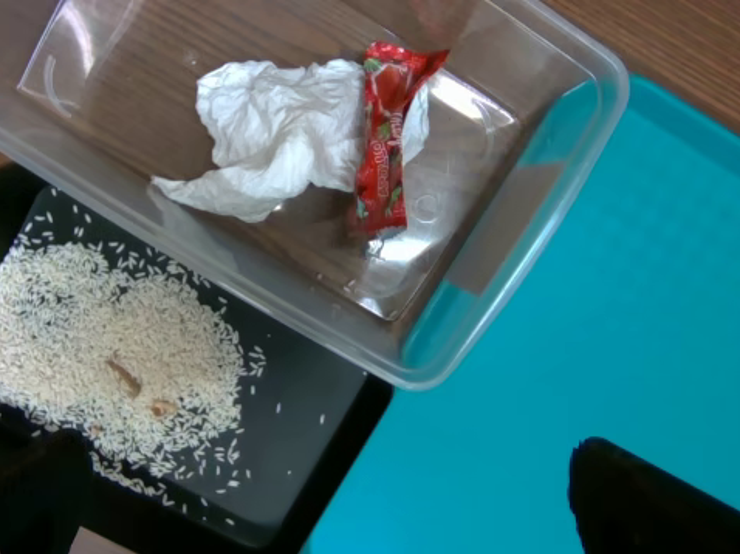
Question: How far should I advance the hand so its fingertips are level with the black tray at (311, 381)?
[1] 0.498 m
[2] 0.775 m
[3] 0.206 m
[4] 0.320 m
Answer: 3

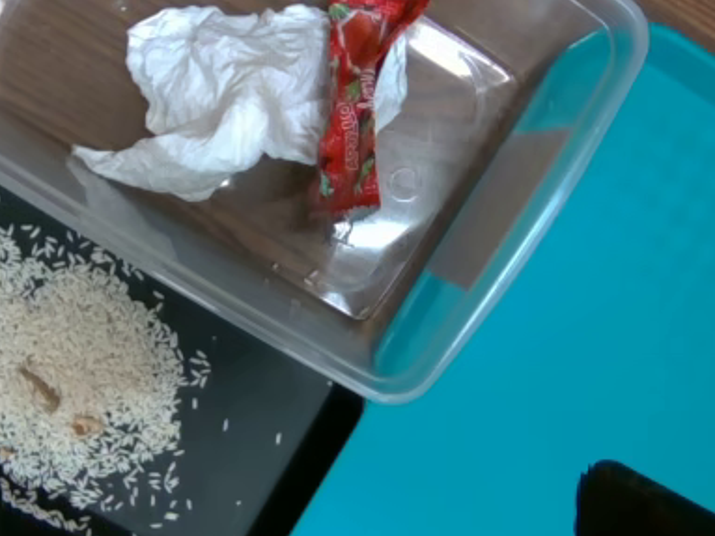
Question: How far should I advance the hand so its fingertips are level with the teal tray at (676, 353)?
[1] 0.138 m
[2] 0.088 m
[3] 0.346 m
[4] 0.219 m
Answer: 4

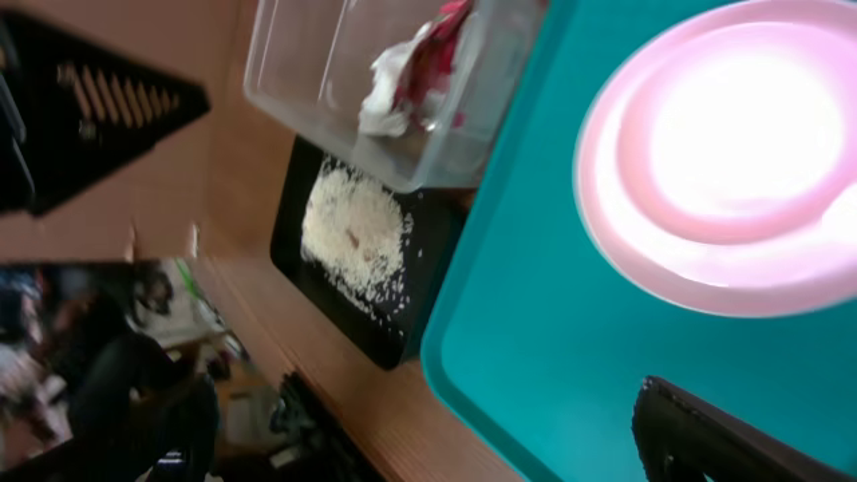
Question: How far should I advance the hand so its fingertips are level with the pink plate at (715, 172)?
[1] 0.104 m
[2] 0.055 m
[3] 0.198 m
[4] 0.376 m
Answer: 3

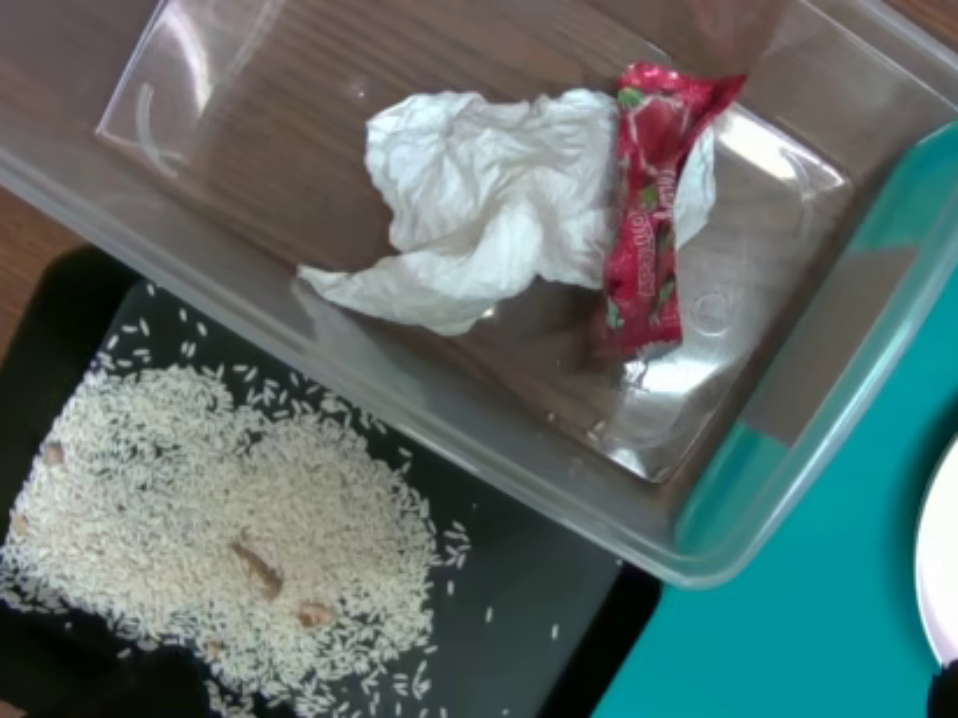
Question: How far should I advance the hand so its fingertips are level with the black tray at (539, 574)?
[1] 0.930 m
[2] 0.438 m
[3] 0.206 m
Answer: 3

